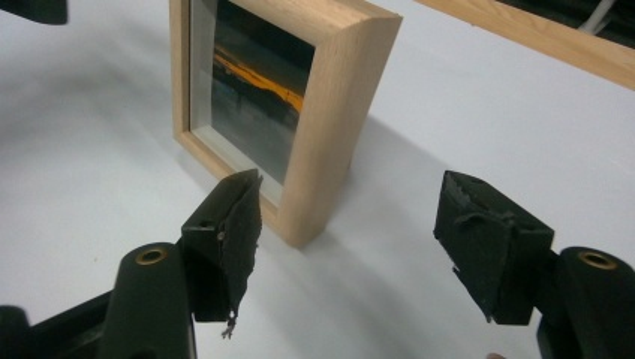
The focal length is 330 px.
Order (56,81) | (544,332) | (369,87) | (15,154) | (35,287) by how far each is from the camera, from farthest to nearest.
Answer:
(56,81) > (15,154) > (35,287) > (369,87) > (544,332)

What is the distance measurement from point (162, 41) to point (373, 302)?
304 mm

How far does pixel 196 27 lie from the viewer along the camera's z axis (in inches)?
6.90

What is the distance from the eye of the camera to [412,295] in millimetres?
170

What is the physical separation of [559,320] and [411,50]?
10.66 inches

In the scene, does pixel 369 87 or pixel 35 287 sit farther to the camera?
pixel 35 287

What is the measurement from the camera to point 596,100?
0.811 feet

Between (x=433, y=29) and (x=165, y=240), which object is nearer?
(x=165, y=240)

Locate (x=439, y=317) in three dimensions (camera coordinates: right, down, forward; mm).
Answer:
(62, 70, 163)

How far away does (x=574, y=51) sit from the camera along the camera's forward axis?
0.313 m

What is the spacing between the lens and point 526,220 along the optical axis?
0.232ft

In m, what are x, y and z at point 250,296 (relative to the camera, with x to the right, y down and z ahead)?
(-0.035, 0.063, 0.173)

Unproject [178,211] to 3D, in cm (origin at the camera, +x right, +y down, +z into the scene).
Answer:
(-8.7, 2.0, 20.4)

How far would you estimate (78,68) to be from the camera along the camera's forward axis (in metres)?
0.293

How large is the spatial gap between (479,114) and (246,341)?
21.9 centimetres

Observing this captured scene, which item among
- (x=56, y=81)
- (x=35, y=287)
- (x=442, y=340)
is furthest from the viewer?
(x=56, y=81)

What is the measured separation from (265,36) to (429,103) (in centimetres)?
14.9

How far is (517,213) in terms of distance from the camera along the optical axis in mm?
73

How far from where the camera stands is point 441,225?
93 mm

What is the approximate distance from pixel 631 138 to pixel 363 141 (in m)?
0.186

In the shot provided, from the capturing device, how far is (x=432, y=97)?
254 mm
